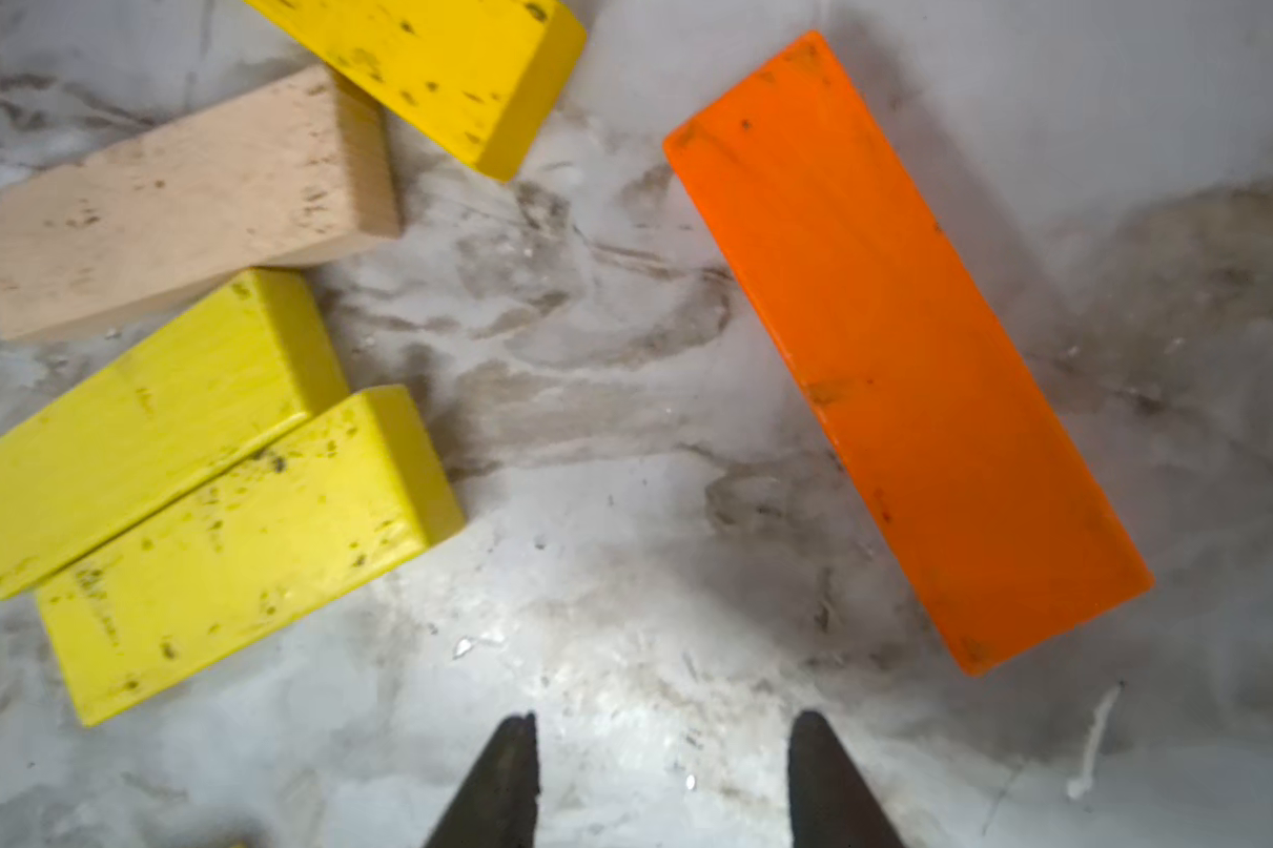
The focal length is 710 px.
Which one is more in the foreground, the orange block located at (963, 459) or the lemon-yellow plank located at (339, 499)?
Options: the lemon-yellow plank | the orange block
the orange block
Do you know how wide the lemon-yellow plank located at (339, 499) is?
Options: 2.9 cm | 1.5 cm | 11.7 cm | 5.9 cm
2.9 cm
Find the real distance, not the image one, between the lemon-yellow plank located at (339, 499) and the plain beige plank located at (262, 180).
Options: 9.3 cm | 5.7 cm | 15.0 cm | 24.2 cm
5.7 cm
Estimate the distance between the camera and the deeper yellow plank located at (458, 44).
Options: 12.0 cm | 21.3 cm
12.0 cm
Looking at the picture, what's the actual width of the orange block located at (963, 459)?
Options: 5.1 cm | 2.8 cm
2.8 cm
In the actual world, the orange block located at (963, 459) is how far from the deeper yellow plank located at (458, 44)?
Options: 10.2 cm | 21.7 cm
10.2 cm
